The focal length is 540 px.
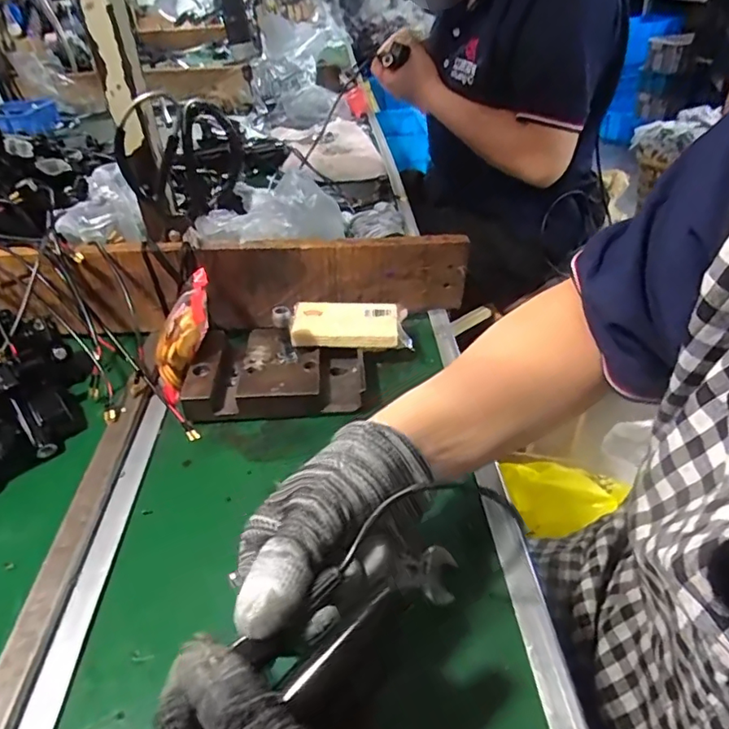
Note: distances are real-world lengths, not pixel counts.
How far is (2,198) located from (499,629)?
59.0cm

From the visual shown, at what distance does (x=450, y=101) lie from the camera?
31.61 inches

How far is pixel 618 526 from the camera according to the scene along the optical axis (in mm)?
405

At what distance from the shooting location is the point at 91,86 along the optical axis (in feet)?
4.636

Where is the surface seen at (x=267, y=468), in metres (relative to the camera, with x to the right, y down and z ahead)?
(-0.074, 0.079, 0.407)

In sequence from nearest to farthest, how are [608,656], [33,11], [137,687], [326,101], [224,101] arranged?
1. [137,687]
2. [608,656]
3. [326,101]
4. [224,101]
5. [33,11]

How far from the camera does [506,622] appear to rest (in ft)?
0.986

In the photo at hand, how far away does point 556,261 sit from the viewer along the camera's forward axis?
3.137ft

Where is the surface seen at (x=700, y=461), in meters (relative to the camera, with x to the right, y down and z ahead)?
(0.139, 0.041, 0.224)

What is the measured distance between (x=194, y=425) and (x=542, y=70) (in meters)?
0.640

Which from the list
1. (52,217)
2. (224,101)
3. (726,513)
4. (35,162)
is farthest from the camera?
(224,101)

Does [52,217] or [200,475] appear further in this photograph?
[52,217]

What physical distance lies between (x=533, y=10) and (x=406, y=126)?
4.247 feet

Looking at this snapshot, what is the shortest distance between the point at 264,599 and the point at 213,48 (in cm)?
248.1

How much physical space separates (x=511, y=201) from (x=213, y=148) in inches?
19.75

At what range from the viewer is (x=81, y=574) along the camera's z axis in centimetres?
33.6

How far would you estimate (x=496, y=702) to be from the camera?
10.54 inches

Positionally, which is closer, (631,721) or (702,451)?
(702,451)

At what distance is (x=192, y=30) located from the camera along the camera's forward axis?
224.0cm

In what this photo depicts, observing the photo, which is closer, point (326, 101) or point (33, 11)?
point (326, 101)

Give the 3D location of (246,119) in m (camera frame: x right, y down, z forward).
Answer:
(-0.285, -0.586, 1.326)

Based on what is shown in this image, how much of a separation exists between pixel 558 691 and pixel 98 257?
1.586 feet

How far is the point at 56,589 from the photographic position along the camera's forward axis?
1.054ft
